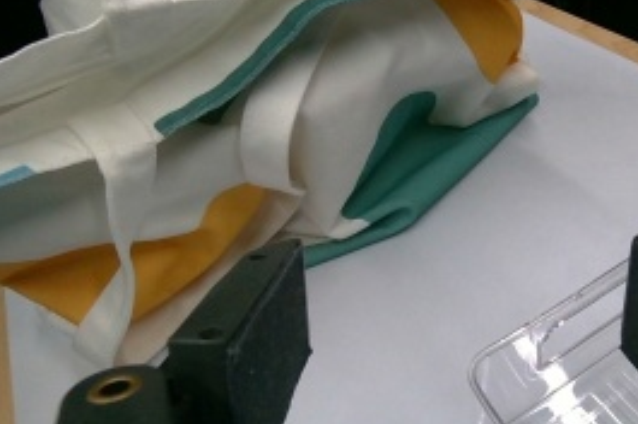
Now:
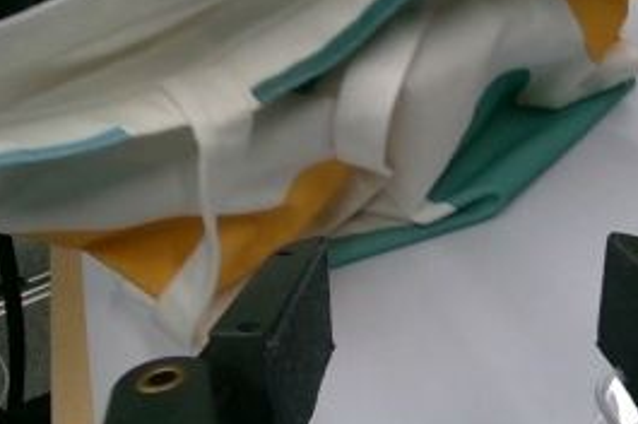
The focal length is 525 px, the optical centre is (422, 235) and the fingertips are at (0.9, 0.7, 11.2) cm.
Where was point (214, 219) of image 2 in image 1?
[128, 246]
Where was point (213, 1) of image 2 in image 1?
[121, 61]
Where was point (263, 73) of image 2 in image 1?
[165, 108]
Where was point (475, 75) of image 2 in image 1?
[372, 100]
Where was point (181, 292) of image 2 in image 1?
[101, 317]
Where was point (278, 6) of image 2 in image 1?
[178, 48]
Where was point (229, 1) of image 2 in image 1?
[137, 59]
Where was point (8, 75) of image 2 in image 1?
out of view
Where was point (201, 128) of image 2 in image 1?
[105, 162]
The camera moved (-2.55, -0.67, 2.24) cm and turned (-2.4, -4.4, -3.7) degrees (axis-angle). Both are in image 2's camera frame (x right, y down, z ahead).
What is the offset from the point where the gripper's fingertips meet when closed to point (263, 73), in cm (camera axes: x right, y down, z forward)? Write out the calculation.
Same point in image 1: (165, 108)
Lens distortion: small
With the camera's turn undone = (165, 108) rotated by (2.4, 4.4, 3.7) degrees = (220, 74)
Disparity in x = 220 - 263 = -43 px
Pixels from centre = 220 - 422 = -202 px
Depth = (focal length × move right - pixels from centre × move ahead) / disparity = (525 × (-2.55) - (-202) × 2.24) / (-43) = (-1338.75 - (-452.48)) / (-43) = -886.27 / (-43) = 20.6 cm
Right of the camera = (x - centre x) × depth / focal length = (263 - 422) × 20.6 / 525 = -6.2 cm
Down from the camera = (y - centre y) × depth / focal length = (73 - 235) × 20.6 / 525 = -6.4 cm
Offset = (right, down, depth) - fingertips = (-6.2, -6.4, 20.6) - (0.9, 0.7, 11.2) = (-7.1, -7.1, 9.4) cm
Between the fingers? no
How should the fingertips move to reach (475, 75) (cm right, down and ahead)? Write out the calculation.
Same point in image 1: (372, 100)
Lens distortion: small
With the camera's turn undone = (372, 100) rotated by (2.4, 4.4, 3.7) degrees = (422, 75)
Disparity in x = 422 - 475 = -53 px
Pixels from centre = 422 - 422 = 0 px
Depth = (focal length × move right - pixels from centre × move ahead) / disparity = (525 × (-2.55) - 0 × 2.24) / (-53) = (-1338.75 - 0) / (-53) = -1338.75 / (-53) = 25.3 cm
Right of the camera = (x - centre x) × depth / focal length = (475 - 422) × 25.3 / 525 = 2.6 cm
Down from the camera = (y - centre y) × depth / focal length = (75 - 235) × 25.3 / 525 = -7.7 cm
Offset = (right, down, depth) - fingertips = (2.6, -7.7, 25.3) - (0.9, 0.7, 11.2) = (1.7, -8.4, 14.1) cm
Between the fingers? no
